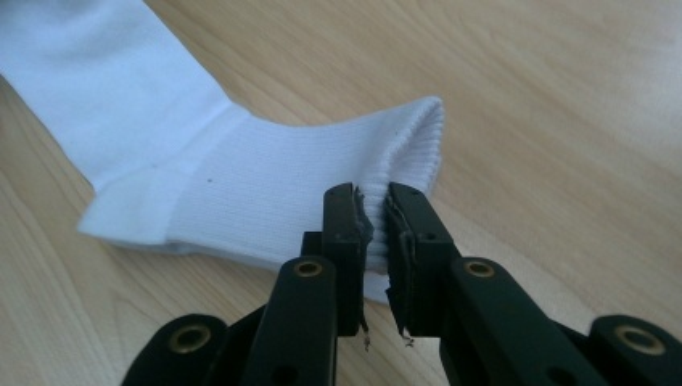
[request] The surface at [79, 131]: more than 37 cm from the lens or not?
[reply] No
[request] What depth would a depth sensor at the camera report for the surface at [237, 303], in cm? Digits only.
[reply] 15.3
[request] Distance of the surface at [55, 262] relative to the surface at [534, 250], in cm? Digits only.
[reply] 22.4
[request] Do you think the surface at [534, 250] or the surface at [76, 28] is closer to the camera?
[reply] surface at [534, 250]
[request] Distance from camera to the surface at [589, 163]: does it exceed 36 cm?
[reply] No
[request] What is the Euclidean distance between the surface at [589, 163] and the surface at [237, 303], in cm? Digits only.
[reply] 17.6
